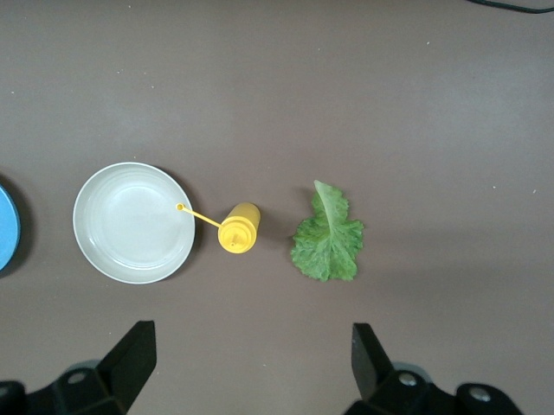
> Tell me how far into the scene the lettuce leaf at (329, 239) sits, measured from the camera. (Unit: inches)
Approximately 20.8 in
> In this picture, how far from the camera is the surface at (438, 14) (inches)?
Approximately 19.8 in
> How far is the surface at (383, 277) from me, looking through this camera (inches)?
Approximately 22.0 in
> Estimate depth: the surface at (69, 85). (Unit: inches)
Approximately 20.9 in
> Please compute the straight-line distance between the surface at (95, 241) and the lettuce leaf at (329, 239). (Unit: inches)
Approximately 15.1 in
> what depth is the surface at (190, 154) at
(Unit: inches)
Approximately 21.3 in
